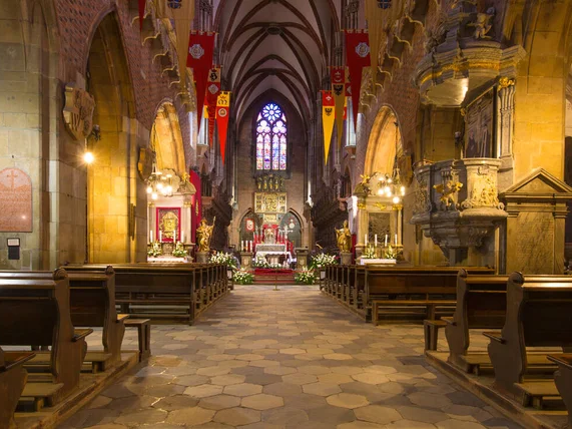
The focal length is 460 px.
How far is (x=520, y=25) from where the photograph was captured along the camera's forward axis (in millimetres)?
7614

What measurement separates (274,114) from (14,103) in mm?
32370

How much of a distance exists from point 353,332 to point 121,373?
3549mm

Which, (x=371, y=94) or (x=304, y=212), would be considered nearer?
(x=371, y=94)

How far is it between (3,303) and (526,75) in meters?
8.10

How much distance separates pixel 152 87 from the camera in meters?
13.2

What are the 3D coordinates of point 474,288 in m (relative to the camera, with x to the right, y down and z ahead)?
(1.78, 0.70, 4.38)

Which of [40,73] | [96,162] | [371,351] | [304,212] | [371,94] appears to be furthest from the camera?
[304,212]

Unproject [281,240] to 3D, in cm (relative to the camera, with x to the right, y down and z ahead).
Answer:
(-29, 180, 3244)

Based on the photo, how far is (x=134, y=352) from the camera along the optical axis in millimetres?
4879

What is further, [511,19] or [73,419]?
[511,19]

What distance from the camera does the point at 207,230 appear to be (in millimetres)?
18713

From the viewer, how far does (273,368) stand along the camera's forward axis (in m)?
4.72

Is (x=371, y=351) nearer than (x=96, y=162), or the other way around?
(x=371, y=351)

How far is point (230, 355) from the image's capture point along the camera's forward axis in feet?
17.3

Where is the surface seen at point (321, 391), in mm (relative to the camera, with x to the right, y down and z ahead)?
(302, 1526, 3980)

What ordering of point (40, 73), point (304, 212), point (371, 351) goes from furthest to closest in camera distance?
point (304, 212)
point (40, 73)
point (371, 351)

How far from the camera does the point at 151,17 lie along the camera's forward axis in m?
11.8

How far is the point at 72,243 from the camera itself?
7816mm

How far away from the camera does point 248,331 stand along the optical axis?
22.5 feet

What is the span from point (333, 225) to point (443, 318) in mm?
21450

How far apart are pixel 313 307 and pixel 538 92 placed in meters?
5.86

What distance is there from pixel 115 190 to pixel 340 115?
32.8 ft
